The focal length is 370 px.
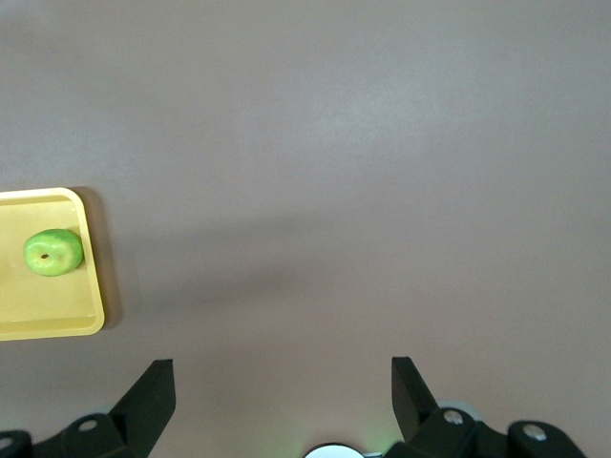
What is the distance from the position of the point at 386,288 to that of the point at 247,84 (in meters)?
0.420

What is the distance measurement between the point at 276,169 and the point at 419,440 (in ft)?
1.834

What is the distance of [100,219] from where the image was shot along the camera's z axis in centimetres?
65.0

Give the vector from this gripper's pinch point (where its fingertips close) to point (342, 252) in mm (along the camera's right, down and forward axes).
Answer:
(71, -21, 484)

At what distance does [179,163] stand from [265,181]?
15.1 centimetres

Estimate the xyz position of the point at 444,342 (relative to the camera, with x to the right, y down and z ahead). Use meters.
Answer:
(0.250, 0.204, 0.673)

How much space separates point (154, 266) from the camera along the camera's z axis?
0.664m

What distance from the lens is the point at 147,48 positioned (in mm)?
593

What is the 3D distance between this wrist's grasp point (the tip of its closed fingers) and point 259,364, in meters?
0.570

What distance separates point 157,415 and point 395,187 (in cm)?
55.0

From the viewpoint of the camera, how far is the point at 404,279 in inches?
25.70

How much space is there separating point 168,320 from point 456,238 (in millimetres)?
540

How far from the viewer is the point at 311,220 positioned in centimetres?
63.9

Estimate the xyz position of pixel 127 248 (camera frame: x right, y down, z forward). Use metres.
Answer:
(-0.323, 0.032, 0.659)

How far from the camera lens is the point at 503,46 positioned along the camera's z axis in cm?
57.5

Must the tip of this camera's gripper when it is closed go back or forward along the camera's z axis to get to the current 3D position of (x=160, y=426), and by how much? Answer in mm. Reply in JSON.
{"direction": "back", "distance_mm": 30}

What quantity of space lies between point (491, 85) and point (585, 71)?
0.146m

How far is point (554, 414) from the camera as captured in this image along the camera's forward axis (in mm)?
694

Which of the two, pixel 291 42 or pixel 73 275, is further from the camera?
pixel 73 275

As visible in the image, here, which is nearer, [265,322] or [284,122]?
[284,122]

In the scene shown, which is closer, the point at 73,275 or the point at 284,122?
the point at 284,122

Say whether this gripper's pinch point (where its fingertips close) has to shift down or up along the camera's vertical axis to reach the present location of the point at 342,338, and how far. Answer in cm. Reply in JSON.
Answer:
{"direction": "down", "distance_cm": 13.8}

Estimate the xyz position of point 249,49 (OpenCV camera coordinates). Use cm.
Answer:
(-9.3, -29.1, 58.9)

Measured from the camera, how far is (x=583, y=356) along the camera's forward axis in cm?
66.9

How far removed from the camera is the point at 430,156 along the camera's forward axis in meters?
0.612
